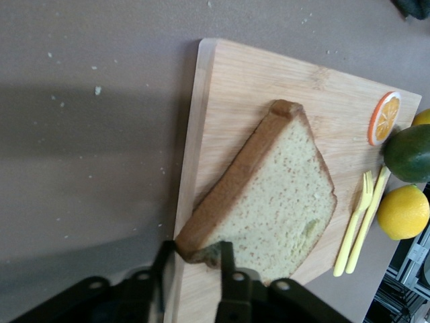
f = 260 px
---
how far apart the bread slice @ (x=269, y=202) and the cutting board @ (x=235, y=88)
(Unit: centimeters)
7.5 cm

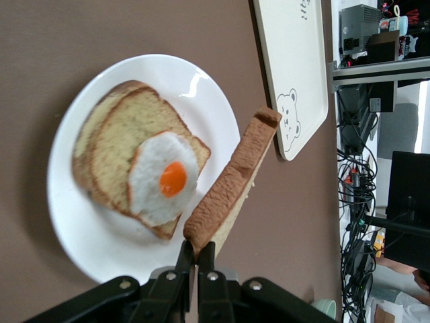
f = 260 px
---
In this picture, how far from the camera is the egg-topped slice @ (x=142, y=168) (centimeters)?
22.4 cm

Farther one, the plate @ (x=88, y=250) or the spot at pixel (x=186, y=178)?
The spot at pixel (x=186, y=178)

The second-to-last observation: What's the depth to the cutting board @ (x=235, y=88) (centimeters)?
14.8 cm

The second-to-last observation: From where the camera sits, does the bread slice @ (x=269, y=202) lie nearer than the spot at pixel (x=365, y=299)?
Yes

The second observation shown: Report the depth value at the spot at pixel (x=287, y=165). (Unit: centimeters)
53.8 cm

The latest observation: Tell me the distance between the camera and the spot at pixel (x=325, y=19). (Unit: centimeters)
63.2 cm

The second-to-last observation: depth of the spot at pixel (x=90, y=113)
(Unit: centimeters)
12.3 cm

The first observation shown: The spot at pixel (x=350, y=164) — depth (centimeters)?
27.1 cm

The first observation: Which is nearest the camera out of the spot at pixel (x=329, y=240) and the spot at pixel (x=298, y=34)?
The spot at pixel (x=298, y=34)

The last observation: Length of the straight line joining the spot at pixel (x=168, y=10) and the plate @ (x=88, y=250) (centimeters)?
24.7 cm

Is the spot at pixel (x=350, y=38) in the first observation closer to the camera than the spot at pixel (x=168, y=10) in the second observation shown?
Yes

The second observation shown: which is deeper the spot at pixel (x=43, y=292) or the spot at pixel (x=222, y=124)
The spot at pixel (x=222, y=124)

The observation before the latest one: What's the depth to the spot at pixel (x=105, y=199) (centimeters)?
14.2 cm

